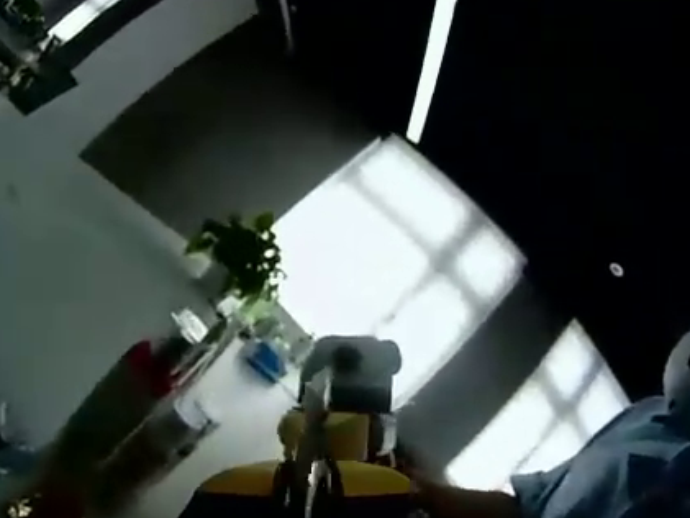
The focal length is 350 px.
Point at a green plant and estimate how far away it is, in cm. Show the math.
Location: (245, 249)
Opposite edges: (227, 221), (241, 297)
Size in the image = √((241 − 227)² + (297 − 221)²) = 77 px
Real size ≈ 30.0 cm
Depth = focal length × real size / size in the image = 350 × 30.0 / 77 = 136.4 cm
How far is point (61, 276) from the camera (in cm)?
40.5
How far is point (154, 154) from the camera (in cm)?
264.8
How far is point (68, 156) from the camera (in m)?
0.855
